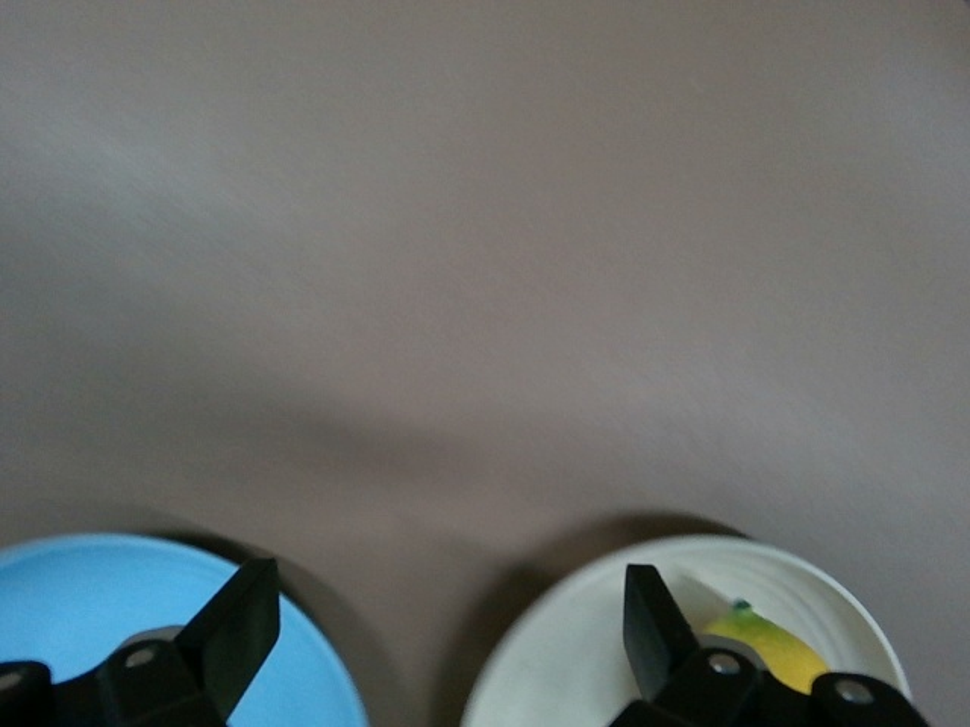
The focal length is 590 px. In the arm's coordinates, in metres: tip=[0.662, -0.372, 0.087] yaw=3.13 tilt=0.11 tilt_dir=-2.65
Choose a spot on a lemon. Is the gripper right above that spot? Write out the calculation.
Lemon: pixel (790, 658)
Going straight down, the gripper lands at: (446, 504)
Offset right in the picture: about 0.135 m
Offset up in the picture: about -0.057 m
Picture right, in the arm's axes = (cos(yaw), sin(yaw)) = (cos(3.13), sin(3.13)) = (-1.000, 0.012)
Picture up, in the arm's axes = (-sin(yaw), cos(yaw)) = (-0.012, -1.000)
Move = offset right * picture right + offset up * picture up = 0.135 * (-1.000, 0.012) + (-0.057) * (-0.012, -1.000) = (-0.134, 0.059) m
Target = tip + move = (0.662, -0.372) + (-0.134, 0.059) = (0.528, -0.313) m
Length of the move = sqrt((-0.134)^2 + 0.059^2) = 0.146 m
Lined up (within 0.02 m)? 0.146 >= 0.02, so no
